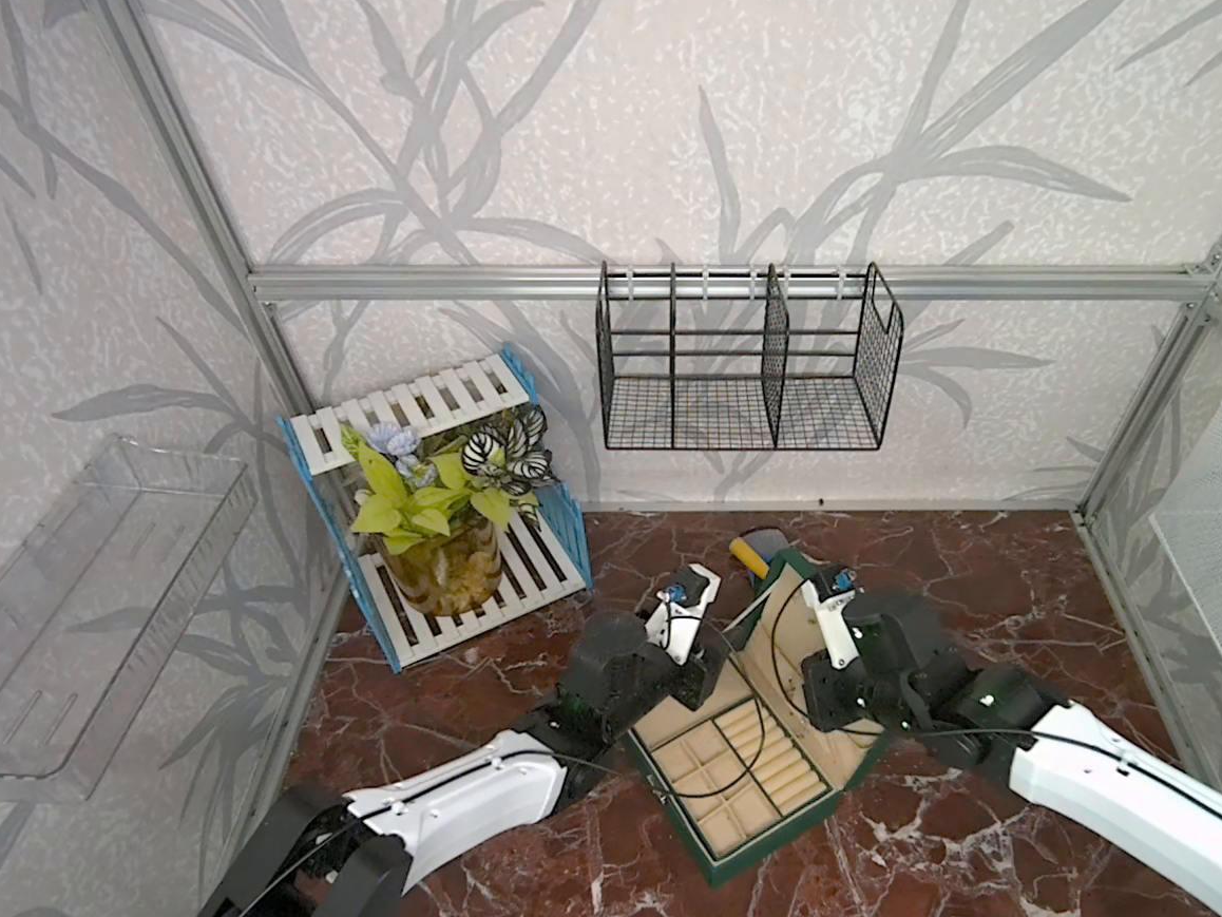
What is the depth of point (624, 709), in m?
0.702
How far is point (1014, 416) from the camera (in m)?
1.159
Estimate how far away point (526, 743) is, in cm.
62.4
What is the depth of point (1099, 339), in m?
1.054
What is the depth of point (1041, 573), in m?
1.158
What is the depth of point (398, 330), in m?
1.031
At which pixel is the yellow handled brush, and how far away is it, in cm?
(756, 548), 115.4 cm
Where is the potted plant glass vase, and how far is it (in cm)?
(438, 510), 88.1 cm
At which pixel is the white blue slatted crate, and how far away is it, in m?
(545, 558), 1.142 m
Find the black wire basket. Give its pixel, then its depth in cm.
(688, 359), 108.1 cm
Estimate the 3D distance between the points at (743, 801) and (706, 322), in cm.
61.1
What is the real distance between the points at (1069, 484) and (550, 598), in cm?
84.2
